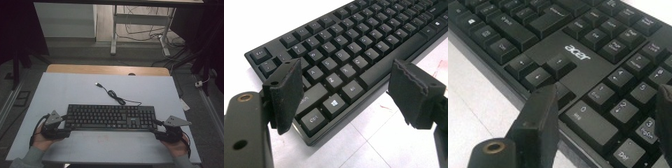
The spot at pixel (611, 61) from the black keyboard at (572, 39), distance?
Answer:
3.8 cm
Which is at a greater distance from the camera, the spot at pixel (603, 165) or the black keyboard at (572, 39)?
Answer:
The black keyboard at (572, 39)
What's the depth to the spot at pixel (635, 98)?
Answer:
15.3 cm
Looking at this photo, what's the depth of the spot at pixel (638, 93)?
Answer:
15.6 cm
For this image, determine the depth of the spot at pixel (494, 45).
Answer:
19.7 cm
